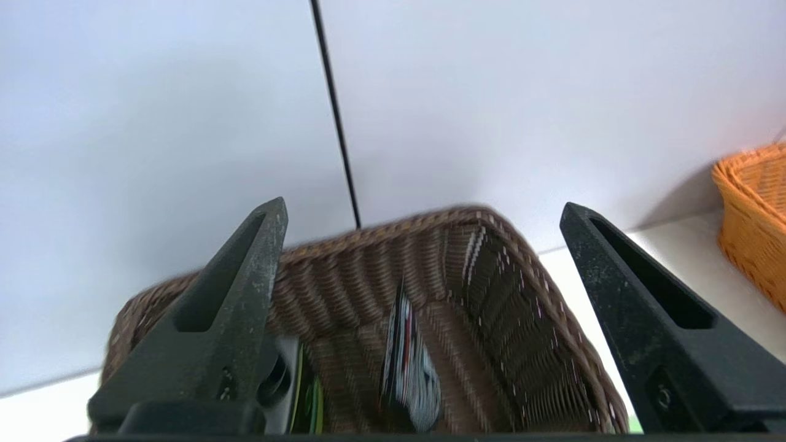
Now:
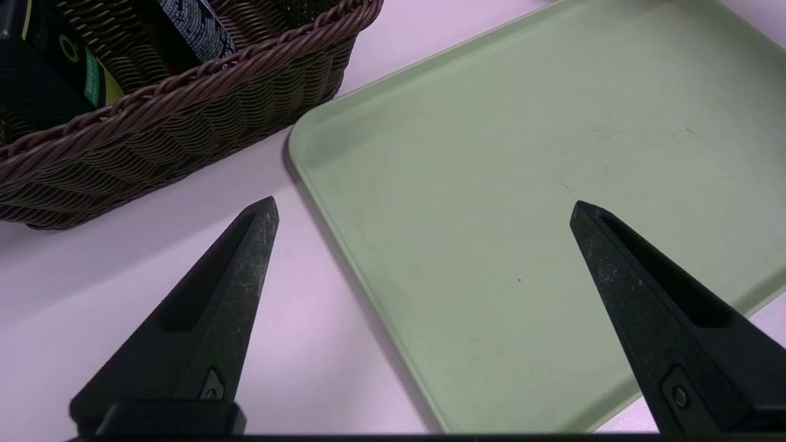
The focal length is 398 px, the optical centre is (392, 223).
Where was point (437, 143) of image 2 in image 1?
out of view
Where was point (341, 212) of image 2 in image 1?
out of view
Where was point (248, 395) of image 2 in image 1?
out of view
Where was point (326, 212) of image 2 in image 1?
out of view
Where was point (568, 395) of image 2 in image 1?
out of view
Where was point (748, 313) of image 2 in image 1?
out of view
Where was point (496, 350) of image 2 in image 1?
out of view
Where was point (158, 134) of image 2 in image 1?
out of view
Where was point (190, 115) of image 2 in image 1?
out of view
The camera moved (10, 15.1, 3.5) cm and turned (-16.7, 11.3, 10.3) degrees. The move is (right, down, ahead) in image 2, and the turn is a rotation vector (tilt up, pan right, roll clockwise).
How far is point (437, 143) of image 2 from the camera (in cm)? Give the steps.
Same point in image 1: out of view, so can't triangulate
Estimated depth ~ 29.8 cm
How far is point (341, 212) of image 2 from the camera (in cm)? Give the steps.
Same point in image 1: out of view, so can't triangulate
Estimated depth ~ 27.5 cm
